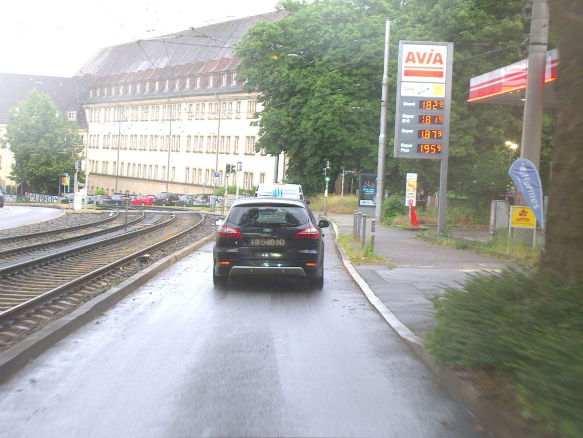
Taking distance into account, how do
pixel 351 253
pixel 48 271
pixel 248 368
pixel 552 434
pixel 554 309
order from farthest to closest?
pixel 351 253, pixel 48 271, pixel 248 368, pixel 554 309, pixel 552 434

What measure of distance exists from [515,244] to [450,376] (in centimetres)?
2117

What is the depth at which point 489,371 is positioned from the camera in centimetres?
938

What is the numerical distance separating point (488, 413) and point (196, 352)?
4.17m

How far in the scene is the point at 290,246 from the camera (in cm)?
1919

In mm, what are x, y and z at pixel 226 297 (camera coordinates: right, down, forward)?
(-929, 1112, 17835)

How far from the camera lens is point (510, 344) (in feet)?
25.9

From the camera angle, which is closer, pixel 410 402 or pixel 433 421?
pixel 433 421

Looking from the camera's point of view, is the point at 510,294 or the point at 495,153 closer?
the point at 510,294

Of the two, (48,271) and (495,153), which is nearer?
(48,271)

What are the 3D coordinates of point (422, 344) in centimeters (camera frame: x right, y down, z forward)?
(132, 125, 1262)

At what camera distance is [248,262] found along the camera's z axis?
63.1 ft

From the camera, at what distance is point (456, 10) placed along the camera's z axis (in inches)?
2200

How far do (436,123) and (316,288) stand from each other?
24.3 metres

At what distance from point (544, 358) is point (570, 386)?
1.04ft

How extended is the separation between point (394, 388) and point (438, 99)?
112 feet

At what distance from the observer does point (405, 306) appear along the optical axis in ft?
56.0

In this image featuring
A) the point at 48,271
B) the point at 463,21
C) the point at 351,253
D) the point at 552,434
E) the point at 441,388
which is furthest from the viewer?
the point at 463,21

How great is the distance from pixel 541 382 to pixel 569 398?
0.62 feet

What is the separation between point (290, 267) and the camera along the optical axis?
19199 mm

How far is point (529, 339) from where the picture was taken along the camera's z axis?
7826mm

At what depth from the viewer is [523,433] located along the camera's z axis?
7.24m

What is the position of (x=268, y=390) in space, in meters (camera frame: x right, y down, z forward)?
(-0.18, 1.32, 9.68)
